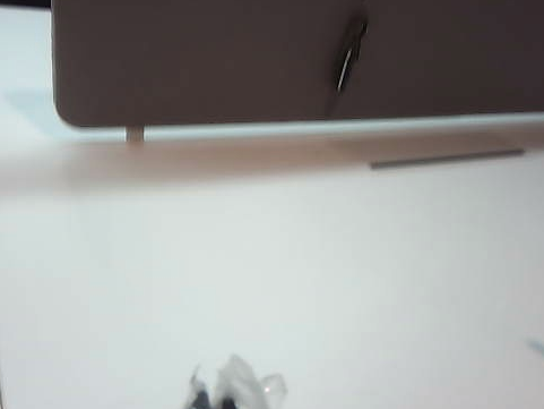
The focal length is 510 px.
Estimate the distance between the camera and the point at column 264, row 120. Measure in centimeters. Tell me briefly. 78.6 cm from the camera.
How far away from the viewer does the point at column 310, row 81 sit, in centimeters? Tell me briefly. Depth: 78.8 cm.
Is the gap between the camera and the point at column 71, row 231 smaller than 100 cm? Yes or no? Yes
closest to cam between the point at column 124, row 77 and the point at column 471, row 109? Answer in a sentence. Pretty sure it's the point at column 124, row 77.
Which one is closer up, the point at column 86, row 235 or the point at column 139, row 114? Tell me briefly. Going with the point at column 86, row 235.
